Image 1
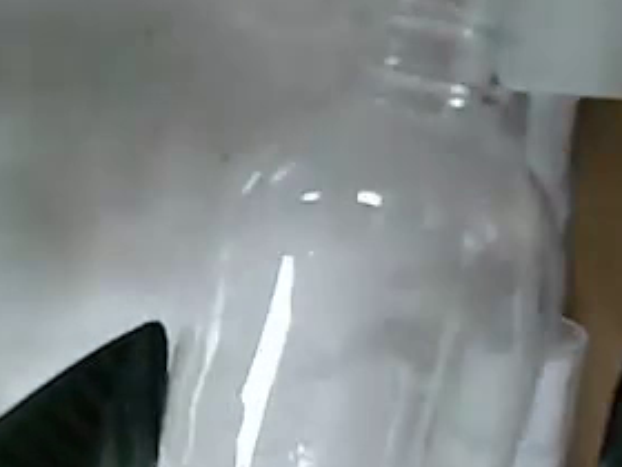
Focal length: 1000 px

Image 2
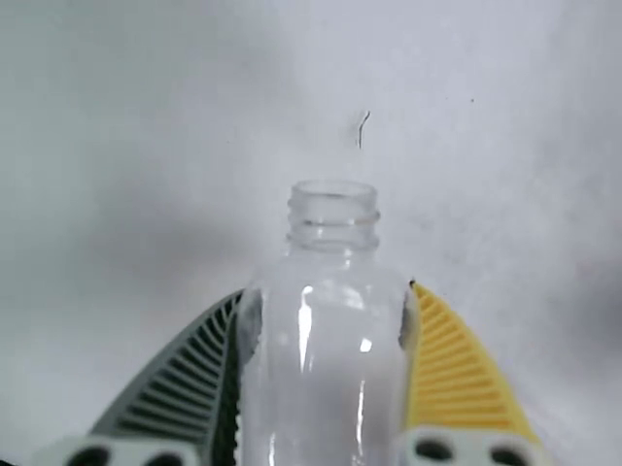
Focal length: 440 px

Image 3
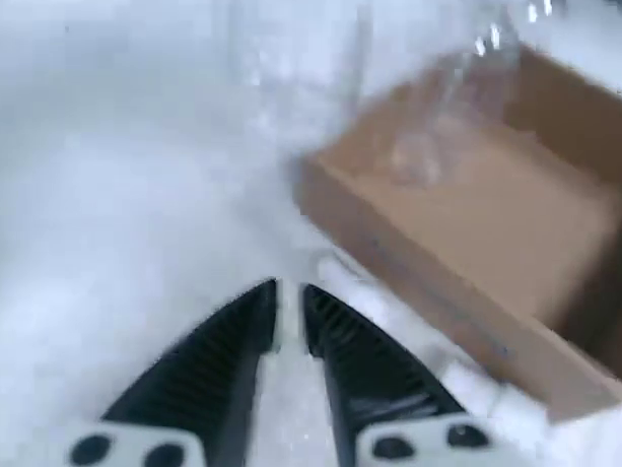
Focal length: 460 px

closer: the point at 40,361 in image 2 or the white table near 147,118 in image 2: the white table near 147,118 in image 2
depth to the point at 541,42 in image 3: 34.5 cm
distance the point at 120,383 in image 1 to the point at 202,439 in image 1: 3.5 cm
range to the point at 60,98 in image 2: 18.4 cm
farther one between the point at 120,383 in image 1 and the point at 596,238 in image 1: the point at 596,238 in image 1
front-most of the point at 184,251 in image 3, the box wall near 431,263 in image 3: the box wall near 431,263 in image 3
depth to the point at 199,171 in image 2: 19.0 cm
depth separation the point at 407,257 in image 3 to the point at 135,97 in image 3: 10.8 cm
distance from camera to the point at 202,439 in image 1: 15.7 cm
